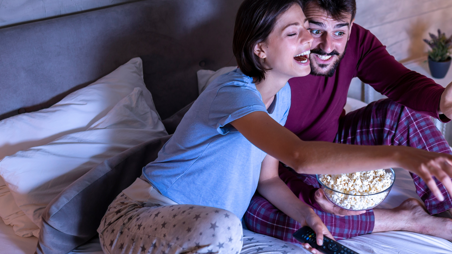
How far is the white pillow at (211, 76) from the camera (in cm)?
200.8
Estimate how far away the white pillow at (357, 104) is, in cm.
230.1
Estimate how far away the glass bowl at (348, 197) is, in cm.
140.6
